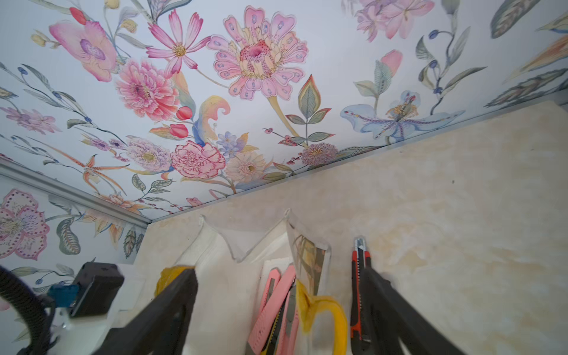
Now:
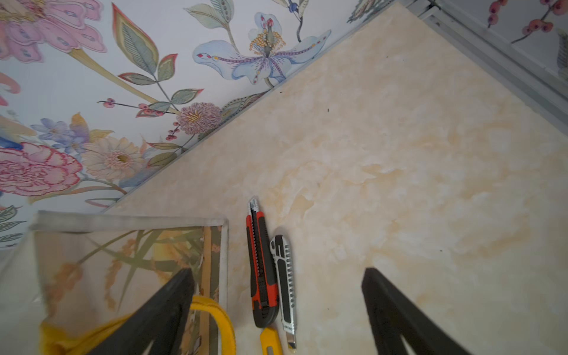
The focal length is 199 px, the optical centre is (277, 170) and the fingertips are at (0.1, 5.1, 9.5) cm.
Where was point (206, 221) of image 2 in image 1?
[314, 242]
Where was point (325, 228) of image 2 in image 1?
[438, 292]
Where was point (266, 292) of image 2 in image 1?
[369, 327]
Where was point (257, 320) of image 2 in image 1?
[355, 349]
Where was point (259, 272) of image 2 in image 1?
[361, 306]
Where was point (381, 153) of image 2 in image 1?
[516, 241]
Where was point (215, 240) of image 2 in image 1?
[319, 261]
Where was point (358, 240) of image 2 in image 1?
[477, 317]
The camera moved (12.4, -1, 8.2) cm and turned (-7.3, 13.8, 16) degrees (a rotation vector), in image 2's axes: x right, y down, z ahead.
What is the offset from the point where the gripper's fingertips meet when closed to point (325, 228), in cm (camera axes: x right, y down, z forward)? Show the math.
Same point in image 1: (438, 292)
Lens distortion: small
Corrected for the turn = (438, 292) rotated by (7.3, -13.8, -16) degrees = (383, 212)
Shift in x = 383 − 325 = 58 px
Pixels from centre = 383 − 277 = 106 px
Depth = (focal length × move right − pixels from centre × move ahead) ÷ shift = (199 × 12.4 − 106 × 8.2) ÷ 58 = (2467.6 − 869.2) ÷ 58 = 1598.4 ÷ 58 = 27.6 cm
Right of the camera ≈ 6.6 cm
Down from the camera ≈ 7.6 cm
From the fingertips = (right, down, depth) − fingertips = (6.6, 7.6, 27.6) − (0.1, 5.1, 9.5) = (6.5, 2.5, 18.1) cm
Between the fingers? no
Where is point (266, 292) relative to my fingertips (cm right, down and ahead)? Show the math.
Same point in image 1: (369, 327)
Lens distortion: small
Corrected for the turn = (369, 327) rotated by (7.3, -13.8, -16) degrees = (341, 259)
Shift in x = 341 − 266 = 75 px
Pixels from centre = 341 − 277 = 64 px
Depth = (focal length × move right − pixels from centre × move ahead) ÷ shift = (199 × 12.4 − 64 × 8.2) ÷ 75 = (2467.6 − 524.8) ÷ 75 = 1942.8 ÷ 75 = 25.9 cm
Right of the camera ≈ -1.5 cm
Down from the camera ≈ 14.8 cm
From the fingertips = (right, down, depth) − fingertips = (-1.5, 14.8, 25.9) − (0.1, 5.1, 9.5) = (-1.6, 9.7, 16.4) cm
Between the fingers? no
